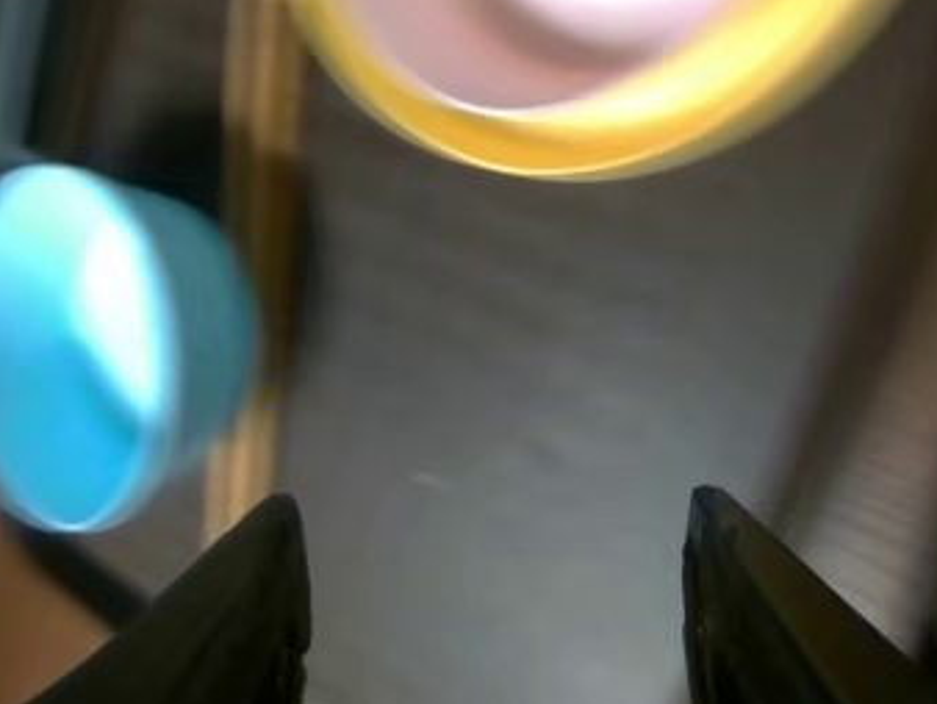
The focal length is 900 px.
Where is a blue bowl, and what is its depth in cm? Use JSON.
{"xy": [101, 309], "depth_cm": 34.9}
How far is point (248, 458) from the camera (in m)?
0.320
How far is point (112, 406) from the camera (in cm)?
35.0
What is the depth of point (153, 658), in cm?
6.5
